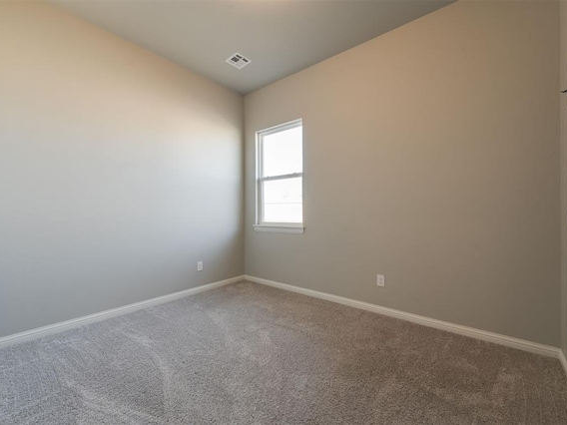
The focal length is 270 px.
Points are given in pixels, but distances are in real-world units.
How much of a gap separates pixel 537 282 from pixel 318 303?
1.86 meters

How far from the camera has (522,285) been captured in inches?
82.7

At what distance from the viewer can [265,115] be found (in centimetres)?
377

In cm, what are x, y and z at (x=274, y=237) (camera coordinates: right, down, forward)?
(-14, 35, 369)

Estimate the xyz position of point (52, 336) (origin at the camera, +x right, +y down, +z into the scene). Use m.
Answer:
(-1.97, 1.06, 2.21)

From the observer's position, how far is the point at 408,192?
261 centimetres

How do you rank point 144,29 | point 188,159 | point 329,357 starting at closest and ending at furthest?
point 329,357 < point 144,29 < point 188,159

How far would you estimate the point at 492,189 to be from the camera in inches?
87.3

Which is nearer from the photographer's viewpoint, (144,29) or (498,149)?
(498,149)

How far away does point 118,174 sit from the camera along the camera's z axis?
2705 mm

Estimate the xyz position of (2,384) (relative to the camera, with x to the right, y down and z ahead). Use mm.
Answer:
(-1738, 1064, 1599)

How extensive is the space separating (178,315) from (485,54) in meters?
3.61

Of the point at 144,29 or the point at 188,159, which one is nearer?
the point at 144,29

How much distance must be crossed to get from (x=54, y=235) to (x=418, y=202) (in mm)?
3318

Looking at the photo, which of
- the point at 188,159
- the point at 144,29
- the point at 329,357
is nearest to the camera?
the point at 329,357

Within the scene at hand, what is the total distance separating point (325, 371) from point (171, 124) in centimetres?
300

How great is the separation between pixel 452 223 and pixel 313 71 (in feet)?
7.58

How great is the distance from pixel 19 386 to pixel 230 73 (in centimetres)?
353

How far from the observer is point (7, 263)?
6.78 ft

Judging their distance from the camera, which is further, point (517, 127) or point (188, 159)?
point (188, 159)

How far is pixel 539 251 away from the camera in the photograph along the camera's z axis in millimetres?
2045

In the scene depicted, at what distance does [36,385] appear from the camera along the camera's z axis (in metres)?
1.60

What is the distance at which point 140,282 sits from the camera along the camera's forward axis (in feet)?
9.40
